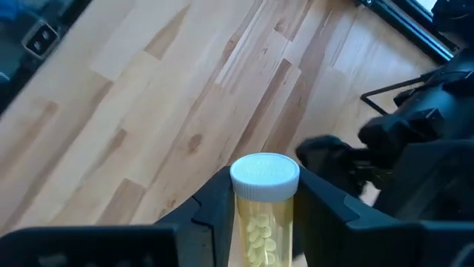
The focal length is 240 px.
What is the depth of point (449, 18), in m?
0.219
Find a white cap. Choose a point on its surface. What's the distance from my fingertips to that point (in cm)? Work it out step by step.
Where the fingertips would meet: pixel (264, 174), depth ≈ 10.9 cm
White cap: pixel (264, 171), depth ≈ 9.2 cm
Ahead = object depth - fingertip depth = 9.2 - 10.9 = -1.7 cm
Right of the fingertips ≈ -0.2 cm
Down from the fingertips ≈ -0.4 cm
Distance = sqrt(ahead^2 + right^2 + down^2) = sqrt((-1.7)^2 + (-0.2)^2 + (-0.4)^2) = 1.8 cm
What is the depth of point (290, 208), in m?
0.093
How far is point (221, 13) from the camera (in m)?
0.430
